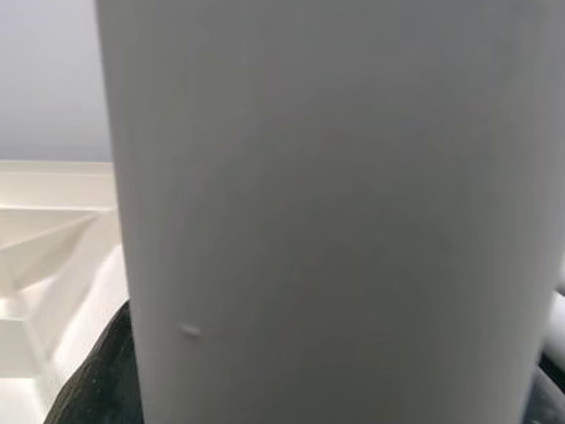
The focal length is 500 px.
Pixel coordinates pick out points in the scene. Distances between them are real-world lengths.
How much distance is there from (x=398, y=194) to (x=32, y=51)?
0.604m

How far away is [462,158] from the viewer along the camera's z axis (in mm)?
47

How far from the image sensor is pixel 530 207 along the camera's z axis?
50mm

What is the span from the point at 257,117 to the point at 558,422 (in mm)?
54

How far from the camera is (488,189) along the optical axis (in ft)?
0.158

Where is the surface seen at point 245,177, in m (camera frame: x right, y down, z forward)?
(-0.004, -0.003, 0.047)

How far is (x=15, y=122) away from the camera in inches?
22.56

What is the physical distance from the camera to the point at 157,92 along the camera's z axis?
0.047 meters

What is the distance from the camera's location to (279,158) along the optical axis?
4.7 cm

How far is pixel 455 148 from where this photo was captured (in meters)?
0.046

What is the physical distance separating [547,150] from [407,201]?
0.014 metres

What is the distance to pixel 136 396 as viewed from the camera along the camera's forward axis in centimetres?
5.8

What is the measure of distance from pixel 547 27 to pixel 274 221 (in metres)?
0.028

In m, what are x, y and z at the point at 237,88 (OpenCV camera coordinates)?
(-0.004, -0.011, 0.045)

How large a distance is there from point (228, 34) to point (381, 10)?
0.013 m

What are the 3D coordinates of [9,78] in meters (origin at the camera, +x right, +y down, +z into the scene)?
(-0.314, -0.153, 0.554)

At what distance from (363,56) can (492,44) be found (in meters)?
0.011

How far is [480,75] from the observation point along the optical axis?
45mm
